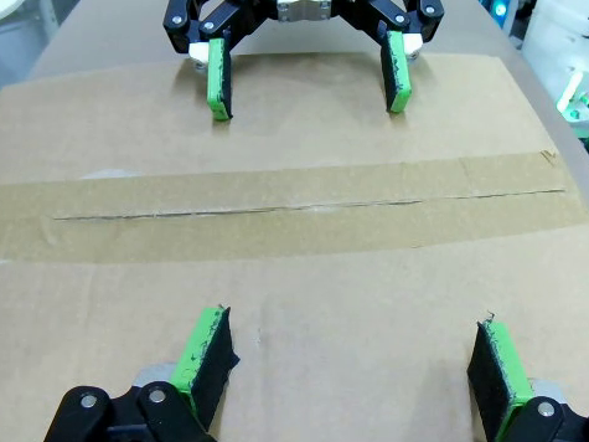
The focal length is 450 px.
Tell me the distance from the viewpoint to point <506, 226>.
18.3 cm

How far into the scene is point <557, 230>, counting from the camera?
18.0 cm

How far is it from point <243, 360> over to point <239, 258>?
4.3 cm

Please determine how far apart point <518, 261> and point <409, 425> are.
8.4 cm

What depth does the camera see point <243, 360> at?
15.2 cm

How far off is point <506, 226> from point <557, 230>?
2.6 cm

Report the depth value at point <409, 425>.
13.5 cm

